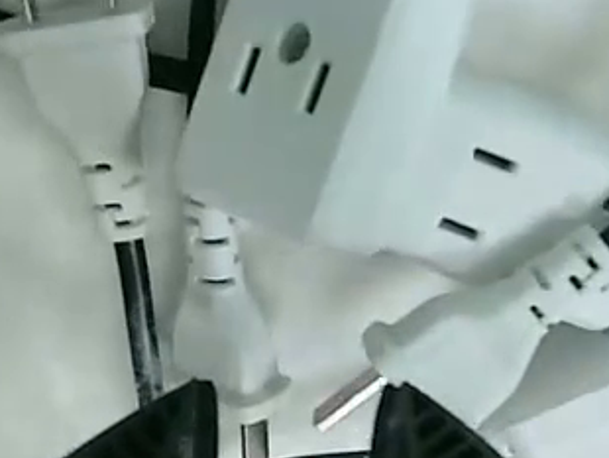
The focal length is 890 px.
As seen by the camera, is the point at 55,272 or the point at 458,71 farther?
the point at 55,272

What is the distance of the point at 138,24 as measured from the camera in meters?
0.142

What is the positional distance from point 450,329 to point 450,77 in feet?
0.127

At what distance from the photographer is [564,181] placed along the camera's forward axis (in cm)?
13.9

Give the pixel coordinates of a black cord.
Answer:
(140, 321)

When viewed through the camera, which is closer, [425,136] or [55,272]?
[425,136]

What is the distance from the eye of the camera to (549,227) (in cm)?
14.2

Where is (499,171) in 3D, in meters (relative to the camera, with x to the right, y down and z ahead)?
(0.030, -0.009, 0.139)

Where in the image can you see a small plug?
[224,343]

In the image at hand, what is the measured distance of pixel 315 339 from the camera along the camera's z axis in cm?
17.3

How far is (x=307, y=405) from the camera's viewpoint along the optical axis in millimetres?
179

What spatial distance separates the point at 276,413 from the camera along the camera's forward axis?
0.180 meters

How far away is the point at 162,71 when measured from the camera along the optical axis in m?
0.152

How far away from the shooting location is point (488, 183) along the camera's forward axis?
0.139 metres

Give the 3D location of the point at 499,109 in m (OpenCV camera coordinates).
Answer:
(0.029, -0.018, 0.136)

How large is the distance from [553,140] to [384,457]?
5.4 cm

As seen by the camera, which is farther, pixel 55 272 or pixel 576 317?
pixel 55 272

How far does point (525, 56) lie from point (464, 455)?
2.82 inches

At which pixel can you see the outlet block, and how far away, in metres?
[350, 85], 0.127 metres

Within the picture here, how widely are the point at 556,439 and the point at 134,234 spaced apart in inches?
3.16
